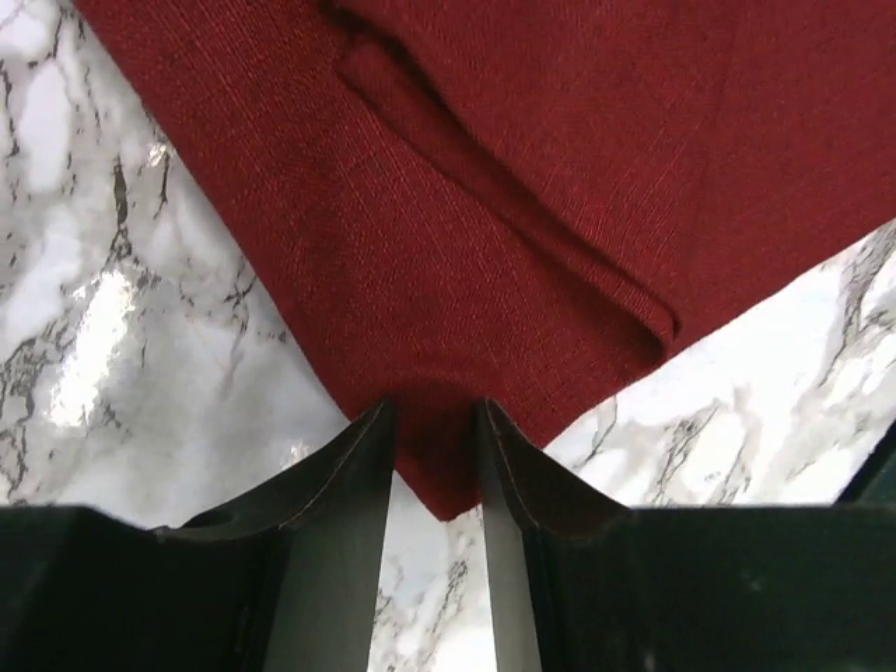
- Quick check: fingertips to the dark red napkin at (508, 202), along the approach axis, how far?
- 3.1 cm
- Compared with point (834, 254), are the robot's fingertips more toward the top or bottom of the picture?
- bottom
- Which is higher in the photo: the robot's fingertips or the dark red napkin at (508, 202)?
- the dark red napkin at (508, 202)
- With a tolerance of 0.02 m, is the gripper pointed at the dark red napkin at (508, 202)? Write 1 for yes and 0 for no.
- 0
